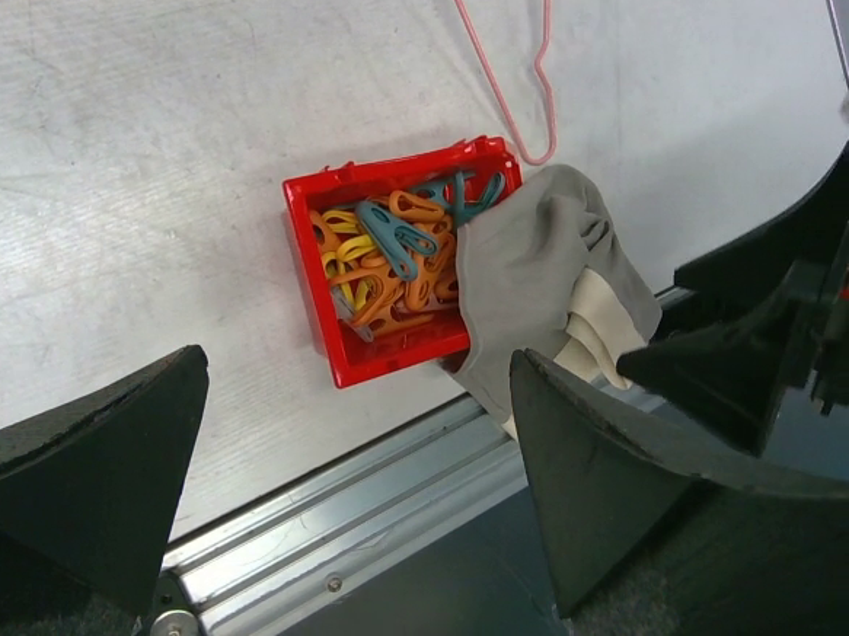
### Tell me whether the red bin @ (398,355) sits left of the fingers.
no

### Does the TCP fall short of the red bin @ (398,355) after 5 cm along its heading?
yes

